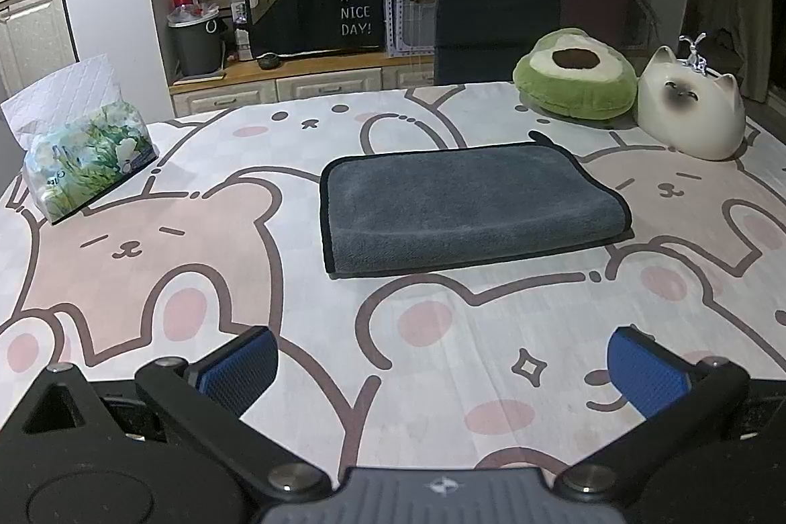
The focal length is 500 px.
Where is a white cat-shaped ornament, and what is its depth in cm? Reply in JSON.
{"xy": [693, 111], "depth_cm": 59.9}
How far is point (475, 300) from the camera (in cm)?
42.4
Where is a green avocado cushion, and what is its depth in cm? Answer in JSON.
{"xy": [574, 72], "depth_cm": 64.2}
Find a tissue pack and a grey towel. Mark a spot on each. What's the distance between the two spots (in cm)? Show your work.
Tissue pack: pixel (85, 151), depth ≈ 50.4 cm
Grey towel: pixel (466, 203), depth ≈ 51.2 cm
Difference across the image ≈ 47.1 cm
Depth difference = 51.2 - 50.4 = 0.8 cm
Straight-line distance = √(difference across the image² + depth difference²) = √(47.1² + 0.8²) = 47.1 cm
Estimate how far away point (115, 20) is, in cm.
172.5
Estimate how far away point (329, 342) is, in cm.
38.5
